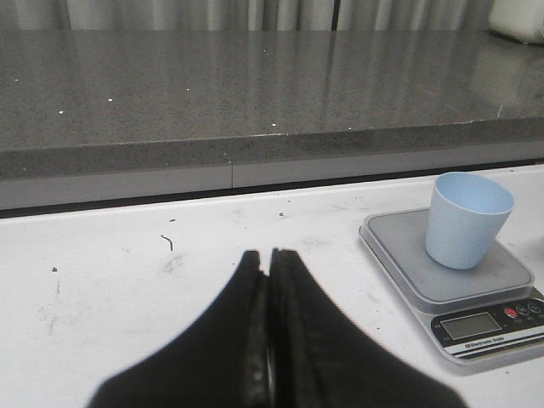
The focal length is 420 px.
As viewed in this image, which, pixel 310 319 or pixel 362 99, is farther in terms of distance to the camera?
pixel 362 99

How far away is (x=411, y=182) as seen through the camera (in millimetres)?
665

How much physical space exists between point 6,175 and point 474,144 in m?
0.67

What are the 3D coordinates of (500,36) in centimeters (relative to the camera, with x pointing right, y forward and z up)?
(64.0, 118.3, 41.9)

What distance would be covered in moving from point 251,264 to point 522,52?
1.17m

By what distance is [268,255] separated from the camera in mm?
504

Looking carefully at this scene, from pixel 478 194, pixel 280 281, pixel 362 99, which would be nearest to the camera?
pixel 280 281

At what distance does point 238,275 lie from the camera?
0.358ft

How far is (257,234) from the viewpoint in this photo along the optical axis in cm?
53.8

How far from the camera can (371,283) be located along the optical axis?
0.47 meters

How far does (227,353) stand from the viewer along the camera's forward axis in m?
0.07

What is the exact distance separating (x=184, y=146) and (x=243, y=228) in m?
0.13

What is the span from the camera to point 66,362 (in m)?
0.37

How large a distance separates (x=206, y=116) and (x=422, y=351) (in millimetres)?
412

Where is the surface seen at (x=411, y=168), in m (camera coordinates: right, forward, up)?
(0.225, 0.675, 0.027)

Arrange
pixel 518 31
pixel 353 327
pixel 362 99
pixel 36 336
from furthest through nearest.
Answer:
1. pixel 518 31
2. pixel 362 99
3. pixel 36 336
4. pixel 353 327

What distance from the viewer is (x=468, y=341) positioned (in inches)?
15.17

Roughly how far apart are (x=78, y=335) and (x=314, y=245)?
0.905 feet

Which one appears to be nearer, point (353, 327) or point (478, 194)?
point (353, 327)

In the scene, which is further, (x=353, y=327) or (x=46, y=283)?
(x=46, y=283)

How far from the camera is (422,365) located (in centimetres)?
38.5

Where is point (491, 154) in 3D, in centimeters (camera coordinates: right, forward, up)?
(36.7, 70.4, 5.2)
